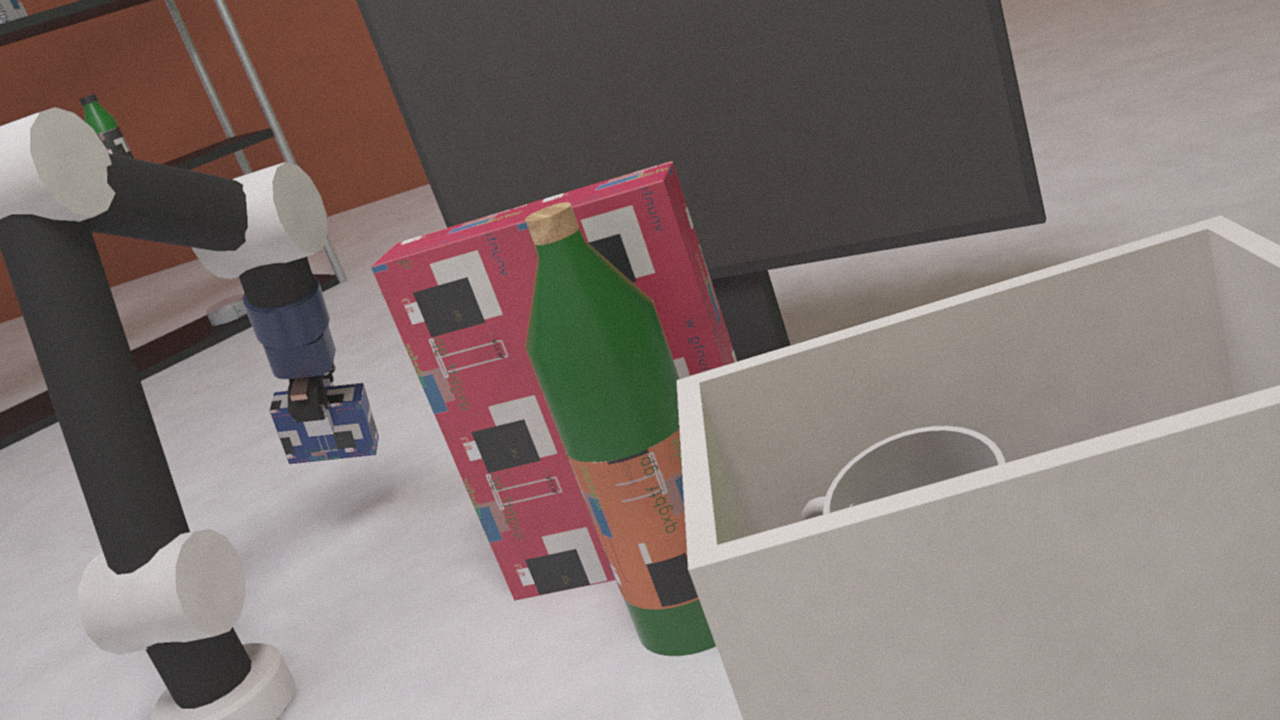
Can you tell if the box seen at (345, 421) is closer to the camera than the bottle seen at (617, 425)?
No.
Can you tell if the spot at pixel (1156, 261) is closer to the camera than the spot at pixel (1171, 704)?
No.
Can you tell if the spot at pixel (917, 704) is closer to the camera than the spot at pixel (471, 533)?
Yes.
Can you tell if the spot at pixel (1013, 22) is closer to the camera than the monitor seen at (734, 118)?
No.
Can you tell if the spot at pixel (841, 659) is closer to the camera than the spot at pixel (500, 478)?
Yes.
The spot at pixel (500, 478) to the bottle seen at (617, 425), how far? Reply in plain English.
The bottle seen at (617, 425) lies at a distance from the spot at pixel (500, 478) of about 19 cm.
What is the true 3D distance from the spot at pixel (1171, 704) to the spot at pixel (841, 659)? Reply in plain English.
The 3D distance between the spot at pixel (1171, 704) and the spot at pixel (841, 659) comes to 14 cm.
